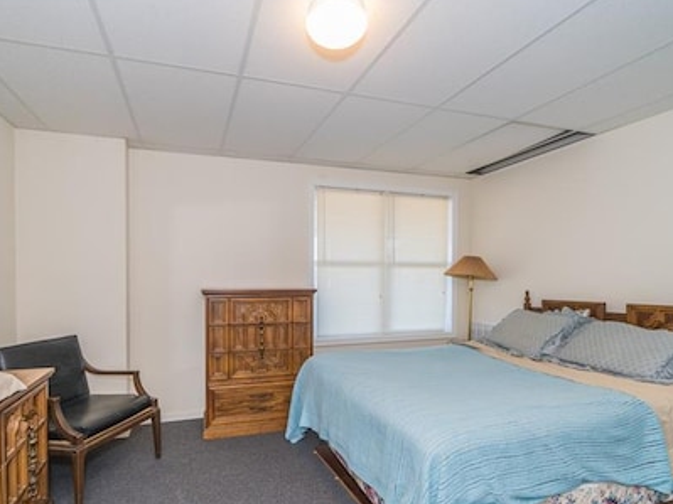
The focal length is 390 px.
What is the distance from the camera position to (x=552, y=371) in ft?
8.43

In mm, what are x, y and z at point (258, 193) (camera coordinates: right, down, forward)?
(-769, -565, 3746)

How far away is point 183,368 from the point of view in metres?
3.46

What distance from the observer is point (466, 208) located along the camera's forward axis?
4.58 meters

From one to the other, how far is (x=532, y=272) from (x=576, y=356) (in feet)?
3.94

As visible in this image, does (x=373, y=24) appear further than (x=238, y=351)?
No

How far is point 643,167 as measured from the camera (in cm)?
293

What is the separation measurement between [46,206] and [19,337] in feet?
3.44

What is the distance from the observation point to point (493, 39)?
1886 millimetres

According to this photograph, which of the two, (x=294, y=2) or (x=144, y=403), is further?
(x=144, y=403)

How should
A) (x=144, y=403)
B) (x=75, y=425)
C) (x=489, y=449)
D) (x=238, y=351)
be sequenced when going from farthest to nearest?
1. (x=238, y=351)
2. (x=144, y=403)
3. (x=75, y=425)
4. (x=489, y=449)

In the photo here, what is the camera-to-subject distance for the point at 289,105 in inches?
100

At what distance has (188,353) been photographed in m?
3.48

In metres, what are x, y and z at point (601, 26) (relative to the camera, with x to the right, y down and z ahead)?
(1.15, -0.98, 1.81)

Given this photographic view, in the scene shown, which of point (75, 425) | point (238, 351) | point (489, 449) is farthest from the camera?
point (238, 351)

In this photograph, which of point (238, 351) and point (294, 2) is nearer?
point (294, 2)

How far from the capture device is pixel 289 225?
383 centimetres

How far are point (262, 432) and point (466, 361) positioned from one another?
178 cm

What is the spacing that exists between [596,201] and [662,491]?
2.12 meters

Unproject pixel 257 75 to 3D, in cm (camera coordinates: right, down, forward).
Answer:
(-45, -97, 216)

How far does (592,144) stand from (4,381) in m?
4.12

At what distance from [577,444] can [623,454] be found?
0.30 metres

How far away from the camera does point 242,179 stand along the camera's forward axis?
145 inches
